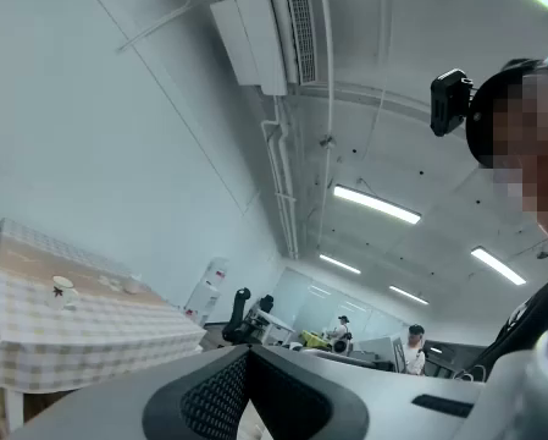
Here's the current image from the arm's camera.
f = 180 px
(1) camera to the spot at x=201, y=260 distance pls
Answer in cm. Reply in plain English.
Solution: The distance between the lens and the spot at x=201, y=260 is 236.2 cm.
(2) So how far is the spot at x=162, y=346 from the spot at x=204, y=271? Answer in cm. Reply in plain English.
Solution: The distance separating the spot at x=162, y=346 and the spot at x=204, y=271 is roughly 195.0 cm.
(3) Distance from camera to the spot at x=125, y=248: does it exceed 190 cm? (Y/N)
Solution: N
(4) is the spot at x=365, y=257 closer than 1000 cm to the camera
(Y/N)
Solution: Y
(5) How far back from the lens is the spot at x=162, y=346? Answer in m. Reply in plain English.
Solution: Seen from the camera, the spot at x=162, y=346 lies at a depth of 0.606 m.
